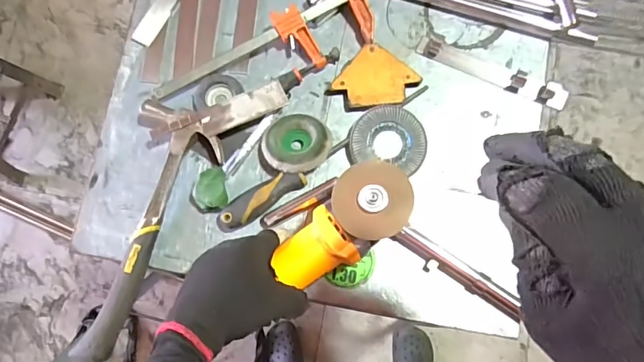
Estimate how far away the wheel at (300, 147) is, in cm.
56.7
